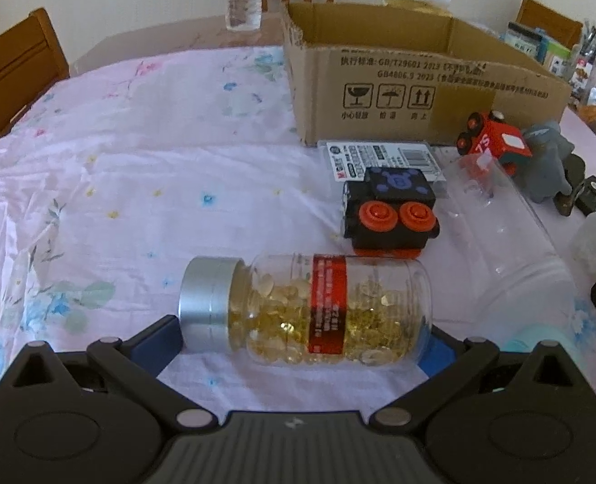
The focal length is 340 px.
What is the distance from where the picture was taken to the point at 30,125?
11.38 inches

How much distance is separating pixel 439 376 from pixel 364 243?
98 mm

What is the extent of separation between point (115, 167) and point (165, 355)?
172 millimetres

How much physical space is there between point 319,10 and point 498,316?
40.3 cm

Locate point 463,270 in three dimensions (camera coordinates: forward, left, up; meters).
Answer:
(0.173, -0.093, -0.016)

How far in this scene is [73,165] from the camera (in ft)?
0.747

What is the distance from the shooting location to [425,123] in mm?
230

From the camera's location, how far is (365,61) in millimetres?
190

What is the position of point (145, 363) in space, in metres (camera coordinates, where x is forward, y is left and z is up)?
(0.101, 0.052, -0.041)

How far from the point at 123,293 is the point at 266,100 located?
0.218m

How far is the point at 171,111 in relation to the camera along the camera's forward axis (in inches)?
11.03

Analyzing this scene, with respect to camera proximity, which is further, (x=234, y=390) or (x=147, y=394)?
(x=234, y=390)

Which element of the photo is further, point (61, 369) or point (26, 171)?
point (26, 171)

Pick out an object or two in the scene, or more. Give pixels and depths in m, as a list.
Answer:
- tabletop (117, 189): 0.209 m
- capsule bottle (305, 309): 0.117 m

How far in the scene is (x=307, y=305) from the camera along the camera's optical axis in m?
0.117

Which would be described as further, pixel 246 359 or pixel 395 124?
pixel 395 124

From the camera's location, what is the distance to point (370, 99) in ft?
0.694

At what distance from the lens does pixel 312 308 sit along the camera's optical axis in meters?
0.116
